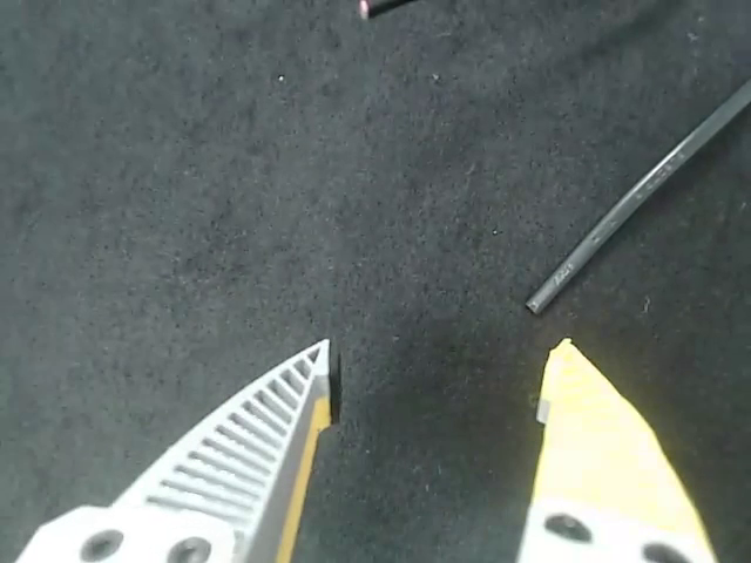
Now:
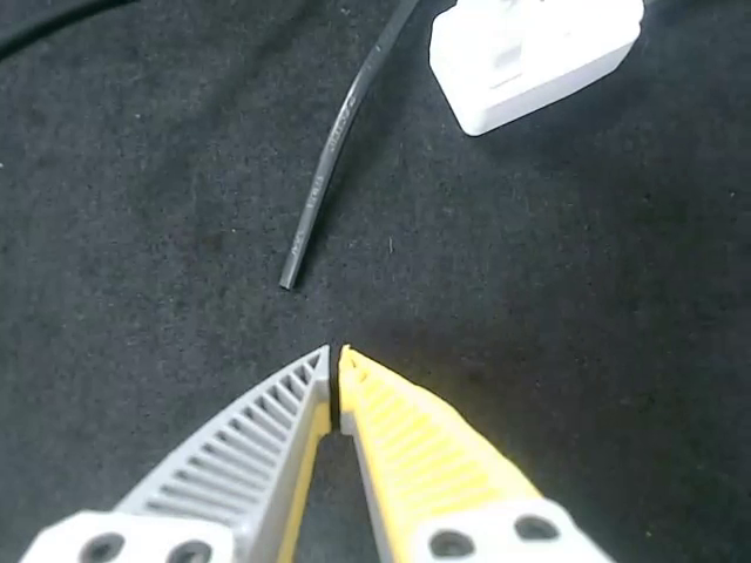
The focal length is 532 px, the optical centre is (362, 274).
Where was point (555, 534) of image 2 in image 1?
on the gripper
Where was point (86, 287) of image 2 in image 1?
[335, 236]
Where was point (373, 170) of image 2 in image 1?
[659, 222]
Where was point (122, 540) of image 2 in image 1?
on the gripper
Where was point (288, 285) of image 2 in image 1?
[534, 309]
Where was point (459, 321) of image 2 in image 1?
[688, 404]
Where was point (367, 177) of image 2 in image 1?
[650, 227]
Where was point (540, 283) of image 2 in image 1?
out of view
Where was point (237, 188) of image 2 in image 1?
[513, 190]
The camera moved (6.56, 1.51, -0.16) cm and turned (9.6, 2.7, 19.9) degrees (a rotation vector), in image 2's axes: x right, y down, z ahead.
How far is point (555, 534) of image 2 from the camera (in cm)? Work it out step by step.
In image 1: it moves with the camera, so can't triangulate
Depth ≈ 7.2 cm
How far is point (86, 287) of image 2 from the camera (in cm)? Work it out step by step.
In image 1: (335, 236)
Lens distortion: small
Without the rotation = (335, 236) rotated by (-9.6, -2.7, -19.9) degrees = (314, 340)
Disparity in x = 314 − 86 = 228 px
Pixels from centre = 314 − 362 = -48 px
Depth = (focal length × move right − pixels from centre × move ahead) ÷ disparity = (532 × 6.56 − (-48) × (-0.16)) ÷ 228 = (3489.92 − 7.68) ÷ 228 = 3482.24 ÷ 228 = 15.3 cm
